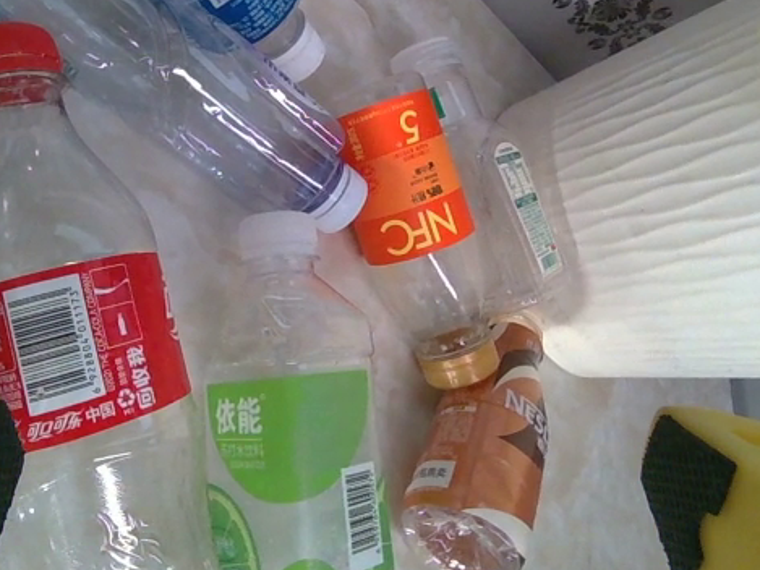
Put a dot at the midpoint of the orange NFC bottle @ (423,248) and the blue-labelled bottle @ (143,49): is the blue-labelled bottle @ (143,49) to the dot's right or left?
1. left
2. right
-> 1
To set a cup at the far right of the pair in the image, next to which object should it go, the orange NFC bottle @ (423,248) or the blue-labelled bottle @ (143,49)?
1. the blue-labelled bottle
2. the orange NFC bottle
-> 2
